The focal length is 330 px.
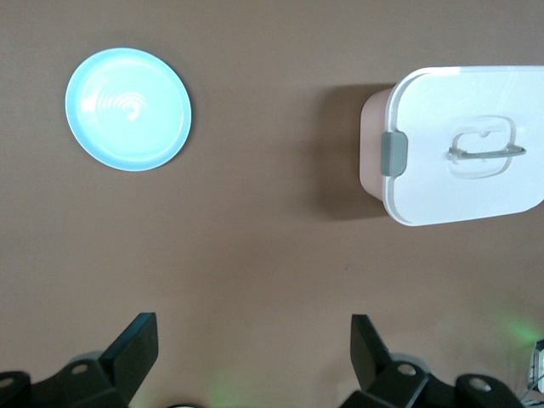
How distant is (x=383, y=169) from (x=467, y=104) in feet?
0.524

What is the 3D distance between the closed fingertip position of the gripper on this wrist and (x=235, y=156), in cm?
45.3

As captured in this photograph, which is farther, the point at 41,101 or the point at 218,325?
the point at 218,325

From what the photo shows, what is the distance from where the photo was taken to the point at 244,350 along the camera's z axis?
69.3 centimetres

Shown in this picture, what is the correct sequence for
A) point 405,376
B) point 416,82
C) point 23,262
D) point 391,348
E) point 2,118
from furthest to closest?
point 391,348, point 23,262, point 2,118, point 416,82, point 405,376

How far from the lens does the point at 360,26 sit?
1.895ft

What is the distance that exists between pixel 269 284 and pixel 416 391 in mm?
583

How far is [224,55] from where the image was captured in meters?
0.541

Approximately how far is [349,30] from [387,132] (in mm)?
227

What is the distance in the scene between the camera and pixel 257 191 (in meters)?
0.612

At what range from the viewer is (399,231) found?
70.5 centimetres

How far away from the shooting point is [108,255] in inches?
22.83

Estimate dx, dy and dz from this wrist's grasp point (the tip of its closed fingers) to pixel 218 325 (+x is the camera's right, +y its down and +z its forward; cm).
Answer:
(-10.4, 17.7, 50.0)

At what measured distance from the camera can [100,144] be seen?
52.6 centimetres

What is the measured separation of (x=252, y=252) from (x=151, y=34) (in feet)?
1.338

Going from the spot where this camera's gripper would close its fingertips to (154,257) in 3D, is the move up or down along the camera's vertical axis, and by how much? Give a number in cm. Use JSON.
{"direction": "down", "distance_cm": 3.0}

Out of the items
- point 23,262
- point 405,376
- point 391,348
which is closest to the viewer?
point 405,376

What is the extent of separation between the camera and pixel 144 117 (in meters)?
0.532

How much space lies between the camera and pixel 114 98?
515 millimetres

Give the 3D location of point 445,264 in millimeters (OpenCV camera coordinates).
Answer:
(396, 132, 757)

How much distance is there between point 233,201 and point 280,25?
311mm

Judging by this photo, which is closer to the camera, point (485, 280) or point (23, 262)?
point (23, 262)

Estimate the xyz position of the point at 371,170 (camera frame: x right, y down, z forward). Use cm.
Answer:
(16.9, -6.5, 57.8)

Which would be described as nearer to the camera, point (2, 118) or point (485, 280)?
point (2, 118)

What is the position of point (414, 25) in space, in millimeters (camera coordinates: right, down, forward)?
(256, -333, 598)

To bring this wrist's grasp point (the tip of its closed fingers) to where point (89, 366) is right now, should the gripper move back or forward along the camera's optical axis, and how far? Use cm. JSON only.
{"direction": "back", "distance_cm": 5.9}

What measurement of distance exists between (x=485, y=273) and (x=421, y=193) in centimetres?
43.9
